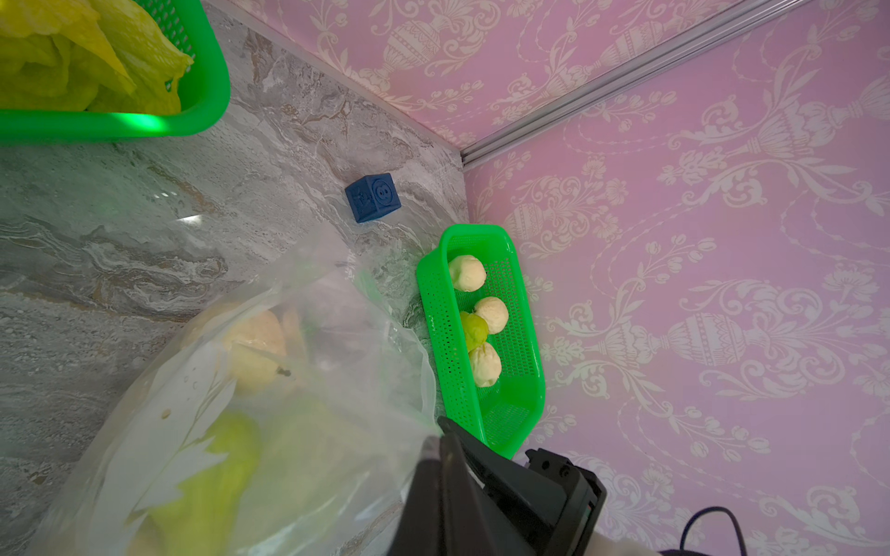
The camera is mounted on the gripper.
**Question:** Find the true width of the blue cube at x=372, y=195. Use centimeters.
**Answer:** 7.3 centimeters.

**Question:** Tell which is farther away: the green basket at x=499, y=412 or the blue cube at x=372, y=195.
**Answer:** The green basket.

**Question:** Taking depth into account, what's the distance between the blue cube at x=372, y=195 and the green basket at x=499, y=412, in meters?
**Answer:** 0.466 meters.

